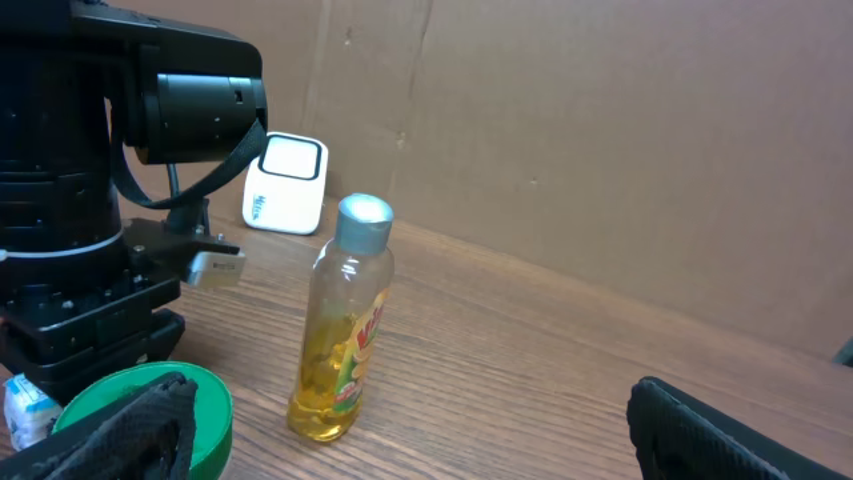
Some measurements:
If you crop this photo a little at a time from the top edge, which of the green-lidded jar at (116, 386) or the silver cap at (365, 214) gets cut off first? The silver cap
Rotate the picture 270 degrees clockwise. Does the green-lidded jar end up above or below the bottle at (353, 266)? Below
Suppose the image were accidentally flipped horizontally. Would the green-lidded jar then show up to the right or left of the bottle at (353, 266)? Right
If the camera rolled a full turn around its lens axis, which side of the image would the white barcode scanner be on, left or right? Left
